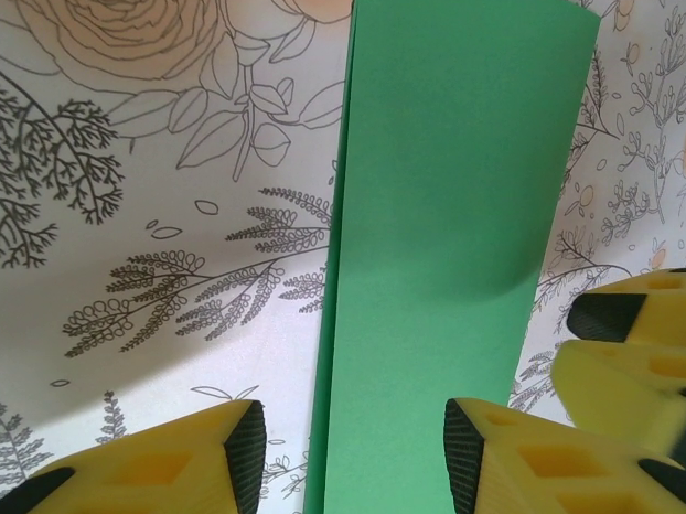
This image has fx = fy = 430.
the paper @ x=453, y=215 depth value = 5.4 in.
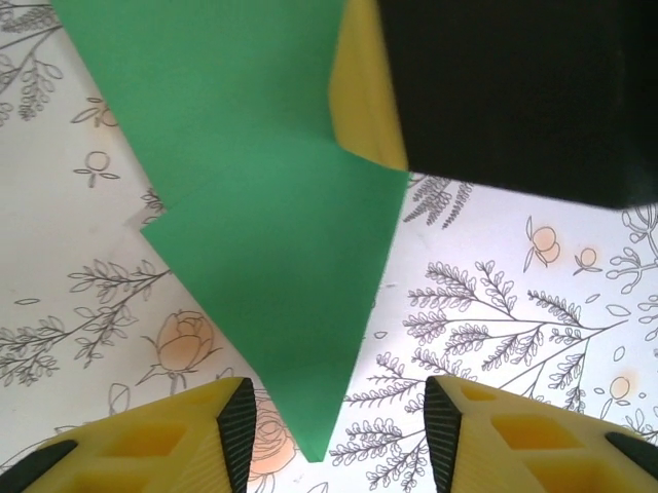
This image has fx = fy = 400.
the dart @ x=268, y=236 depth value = 4.9 in.
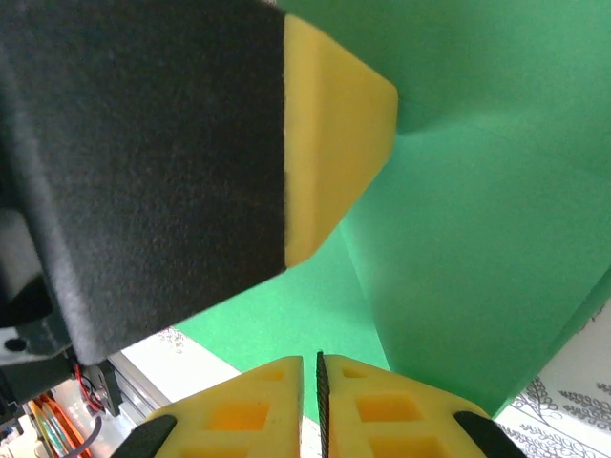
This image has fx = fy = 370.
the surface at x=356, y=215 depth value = 3.9 in.
